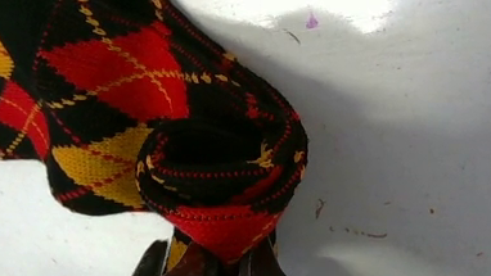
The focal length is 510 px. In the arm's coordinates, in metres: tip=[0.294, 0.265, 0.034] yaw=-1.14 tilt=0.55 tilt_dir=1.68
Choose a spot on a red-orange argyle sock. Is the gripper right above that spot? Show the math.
Red-orange argyle sock: at (55, 59)
Going straight down, the gripper lands at: (273, 188)
Error right in the picture ≈ -0.056 m
Error up in the picture ≈ 0.044 m
Picture right, in the arm's axes = (cos(yaw), sin(yaw)) = (cos(-1.14), sin(-1.14)) = (0.418, -0.909)
Picture up, in the arm's axes = (-sin(yaw), cos(yaw)) = (0.909, 0.418)
Move = error right · picture right + error up · picture up = -0.056 · (0.418, -0.909) + 0.044 · (0.909, 0.418) = (0.017, 0.069) m
Goal = tip + move = (0.294, 0.265) + (0.017, 0.069) = (0.311, 0.334) m
Length of the move = √(0.017² + 0.069²) = 0.071 m
Lined up (within 0.02 m)? 0.071 ≥ 0.02, so no
